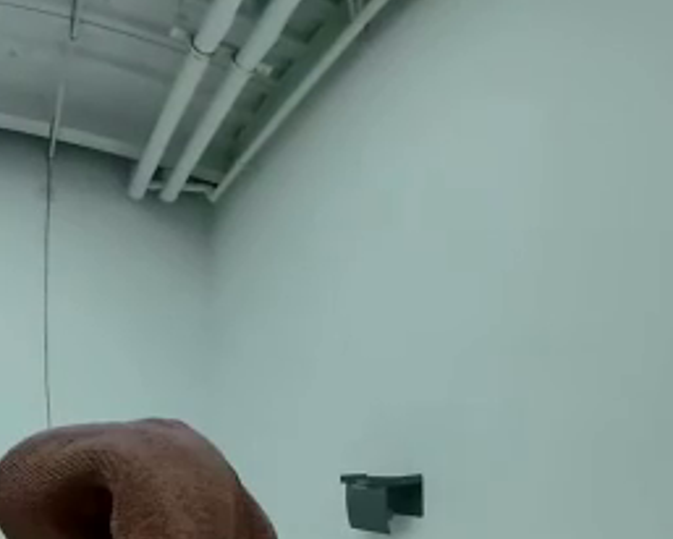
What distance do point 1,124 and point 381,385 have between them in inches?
86.27

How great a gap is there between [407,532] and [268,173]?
157.7 cm

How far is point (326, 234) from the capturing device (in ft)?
4.756

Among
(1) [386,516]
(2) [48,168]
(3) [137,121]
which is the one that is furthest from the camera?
(3) [137,121]

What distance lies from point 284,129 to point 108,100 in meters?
0.988

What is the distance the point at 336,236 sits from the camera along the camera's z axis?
1401 millimetres

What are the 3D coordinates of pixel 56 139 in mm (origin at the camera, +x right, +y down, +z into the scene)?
(-1421, -774, 1757)

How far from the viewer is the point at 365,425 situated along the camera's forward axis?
1.089m

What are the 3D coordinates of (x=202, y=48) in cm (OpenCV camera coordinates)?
(-44.6, -86.3, 140.2)

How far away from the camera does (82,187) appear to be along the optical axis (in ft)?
6.235

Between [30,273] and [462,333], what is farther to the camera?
[30,273]

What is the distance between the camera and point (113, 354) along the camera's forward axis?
1632mm

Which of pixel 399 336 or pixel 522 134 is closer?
pixel 522 134

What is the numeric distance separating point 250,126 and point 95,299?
129.3 centimetres

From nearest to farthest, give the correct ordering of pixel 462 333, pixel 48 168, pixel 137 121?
1. pixel 462 333
2. pixel 48 168
3. pixel 137 121

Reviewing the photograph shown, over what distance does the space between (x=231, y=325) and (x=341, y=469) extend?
3.151 ft

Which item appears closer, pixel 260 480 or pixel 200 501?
pixel 200 501

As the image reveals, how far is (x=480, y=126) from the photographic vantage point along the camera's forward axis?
1.058m

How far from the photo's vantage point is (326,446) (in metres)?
1.172

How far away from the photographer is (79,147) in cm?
200.0

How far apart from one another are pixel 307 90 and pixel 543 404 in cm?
144.2

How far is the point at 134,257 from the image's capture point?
6.312 ft

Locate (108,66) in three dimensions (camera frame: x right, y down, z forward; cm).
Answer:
(-105.6, -109.2, 172.6)
